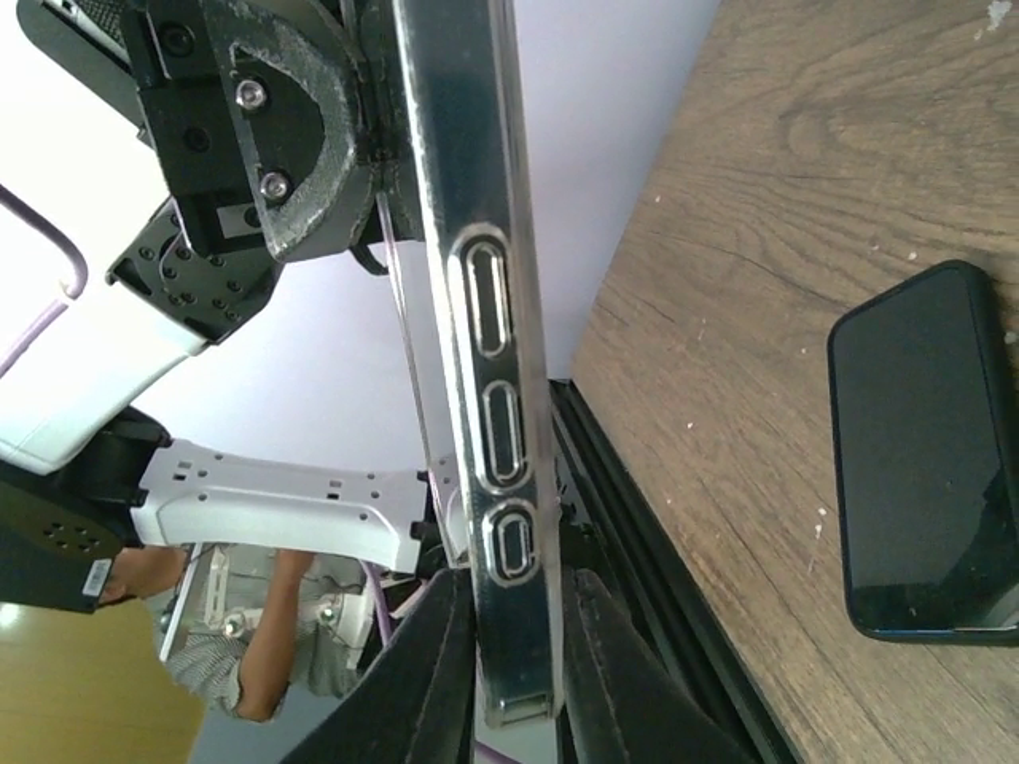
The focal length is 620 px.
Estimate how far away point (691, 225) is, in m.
0.515
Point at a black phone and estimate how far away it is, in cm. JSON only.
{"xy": [925, 420], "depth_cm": 24.9}
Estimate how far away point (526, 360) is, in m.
0.074
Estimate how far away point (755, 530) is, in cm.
34.3
